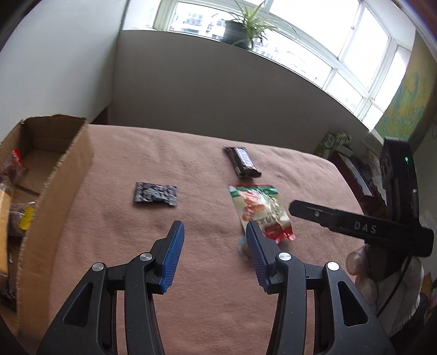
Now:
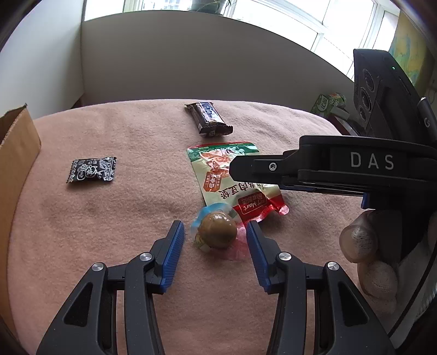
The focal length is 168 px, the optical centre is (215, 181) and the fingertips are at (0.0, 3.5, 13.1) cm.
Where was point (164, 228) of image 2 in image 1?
[216, 243]
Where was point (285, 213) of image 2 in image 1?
[292, 239]
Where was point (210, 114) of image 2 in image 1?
[246, 160]
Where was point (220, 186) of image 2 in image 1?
[253, 218]
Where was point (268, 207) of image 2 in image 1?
[282, 234]
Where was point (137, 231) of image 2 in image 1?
[197, 245]
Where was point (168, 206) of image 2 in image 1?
[219, 229]
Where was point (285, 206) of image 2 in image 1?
[293, 234]
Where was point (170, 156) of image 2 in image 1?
[218, 192]
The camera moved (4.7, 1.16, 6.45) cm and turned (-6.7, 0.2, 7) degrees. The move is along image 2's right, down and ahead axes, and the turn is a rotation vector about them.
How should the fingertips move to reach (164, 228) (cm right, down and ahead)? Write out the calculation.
Same point in image 1: (216, 243)
Lens distortion: small
With the camera's turn undone = (216, 243) rotated by (6.7, -0.2, -7) degrees = (222, 221)
Disparity in x = 222 - 164 = 58 px
Pixels from centre = 222 - 215 = 7 px
Depth = (focal length · move right - pixels from centre · move ahead) / disparity = (168 · 4.7 - 7 · 6.45) / 58 = (789.6 - 45.15) / 58 = 744.45 / 58 = 12.8 cm
Right of the camera ≈ -4.1 cm
Down from the camera ≈ 3.8 cm
From the fingertips = (right, down, depth) - fingertips = (-4.1, 3.8, 12.8) - (0.0, 3.5, 13.1) = (-4.1, 0.3, -0.3) cm
Is that point where the fingertips would close? maybe
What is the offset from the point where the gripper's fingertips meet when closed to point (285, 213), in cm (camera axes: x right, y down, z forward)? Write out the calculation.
Same point in image 1: (292, 239)
Lens distortion: too large to triangulate
Estimated depth ≈ 14.1 cm
Right of the camera ≈ 6.3 cm
Down from the camera ≈ 2.9 cm
From the fingertips = (right, down, depth) - fingertips = (6.3, 2.9, 14.1) - (0.0, 3.5, 13.1) = (6.3, -0.6, 1.0) cm
Is that point where the fingertips would close? no
